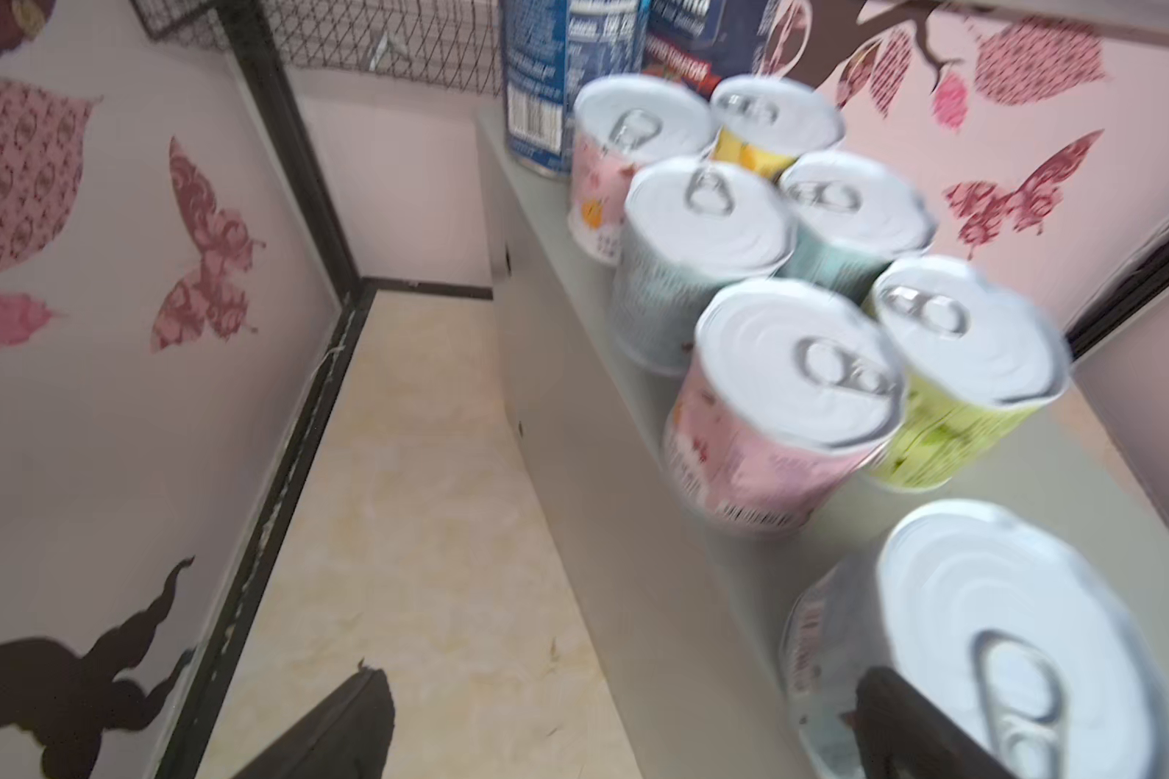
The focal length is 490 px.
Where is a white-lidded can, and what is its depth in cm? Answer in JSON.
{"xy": [868, 222], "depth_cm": 22.4}
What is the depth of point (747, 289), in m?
0.189
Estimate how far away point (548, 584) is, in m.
0.524
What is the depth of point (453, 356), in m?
0.673
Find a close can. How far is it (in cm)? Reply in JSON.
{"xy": [986, 354], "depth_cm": 18.6}
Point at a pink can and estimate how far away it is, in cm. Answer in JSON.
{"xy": [789, 406], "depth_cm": 16.0}
